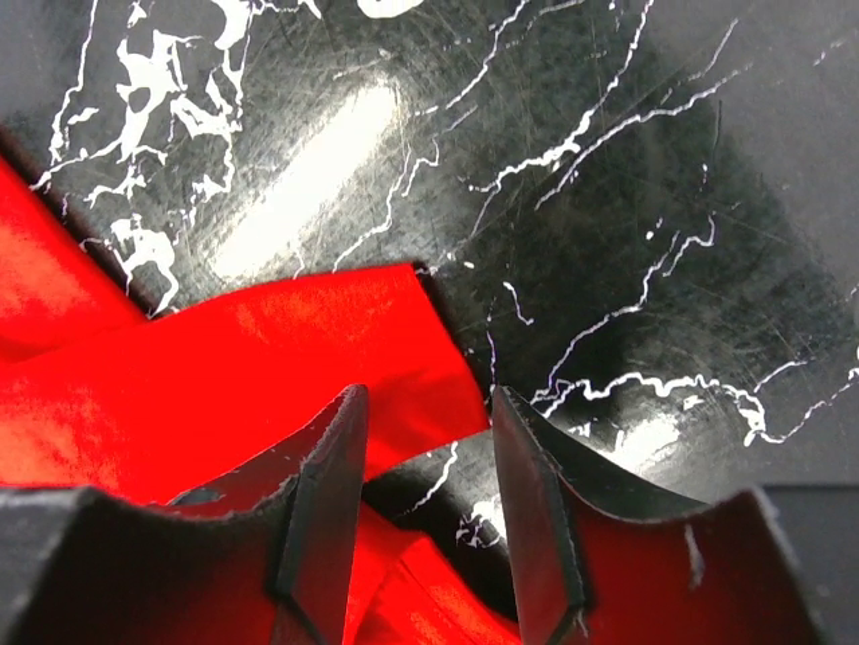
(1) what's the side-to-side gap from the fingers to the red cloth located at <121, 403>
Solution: The horizontal offset in the image from the tool tip to the red cloth located at <121, 403> is 9.1 cm to the left.
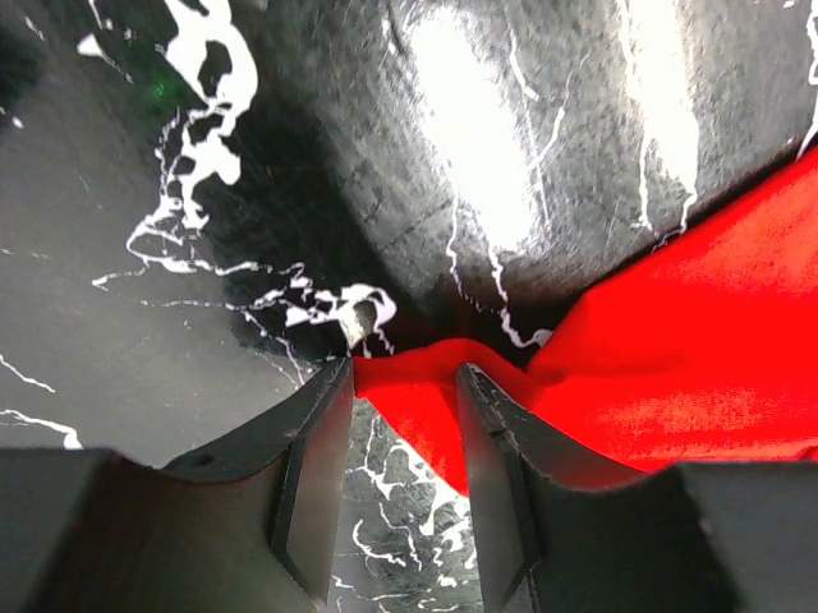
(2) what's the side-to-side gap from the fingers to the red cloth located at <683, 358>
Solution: The horizontal offset in the image from the tool tip to the red cloth located at <683, 358> is 8.5 cm to the right.
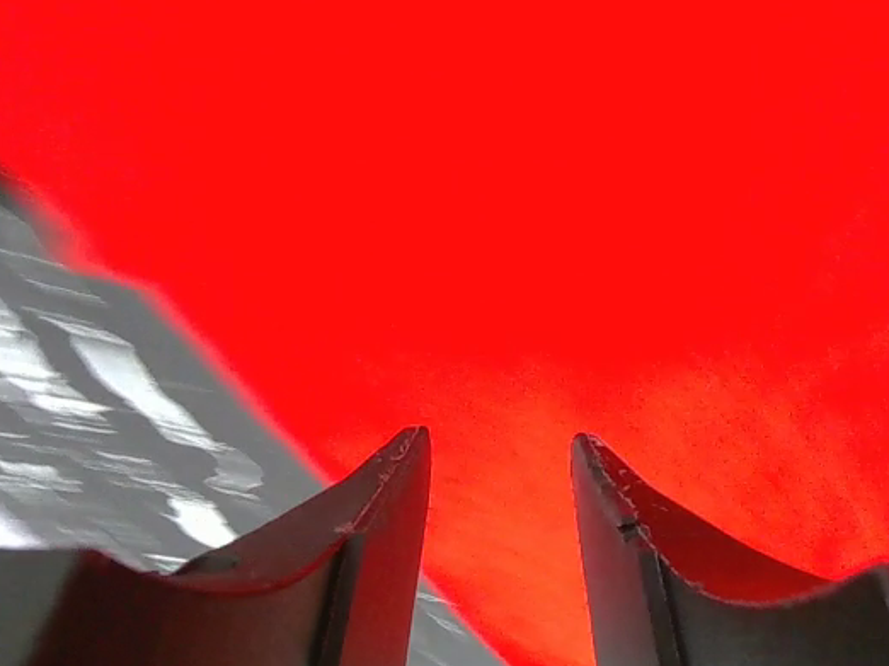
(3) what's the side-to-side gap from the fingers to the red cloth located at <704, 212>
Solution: The horizontal offset in the image from the tool tip to the red cloth located at <704, 212> is 4.6 cm to the right.
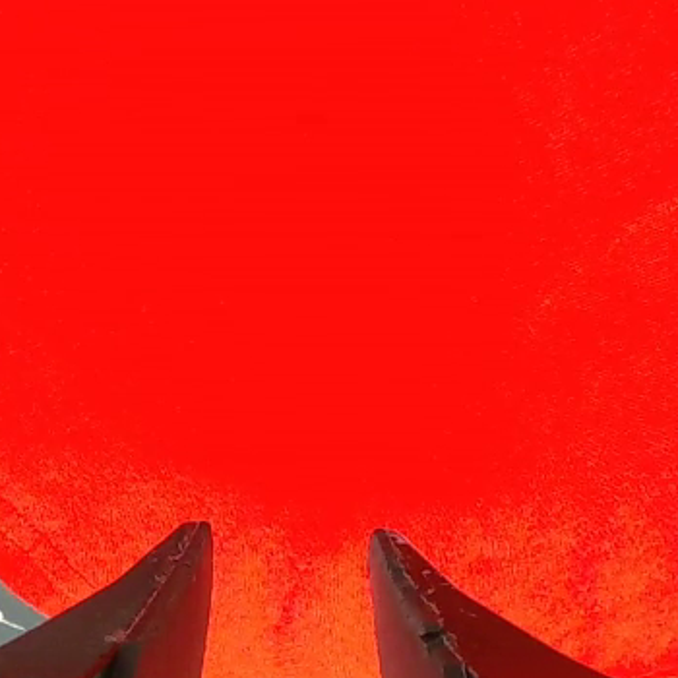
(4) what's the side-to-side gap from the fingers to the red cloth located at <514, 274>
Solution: The horizontal offset in the image from the tool tip to the red cloth located at <514, 274> is 3.9 cm to the right.
